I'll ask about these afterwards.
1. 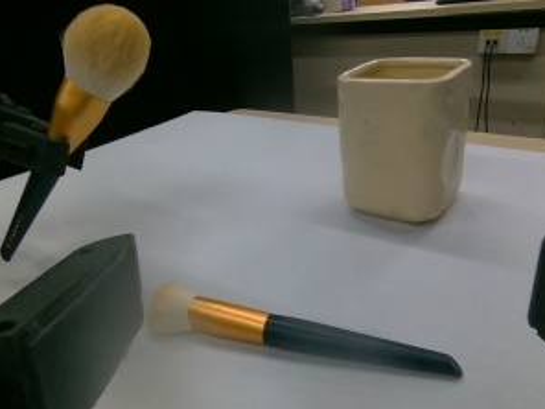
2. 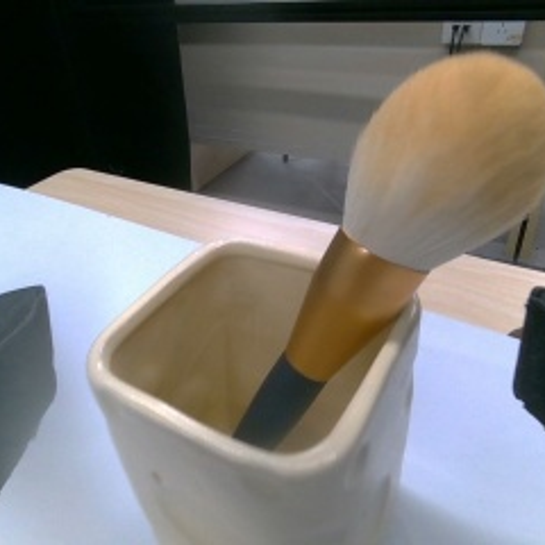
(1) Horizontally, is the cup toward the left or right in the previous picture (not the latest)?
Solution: Right
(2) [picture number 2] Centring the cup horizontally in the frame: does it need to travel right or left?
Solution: Right
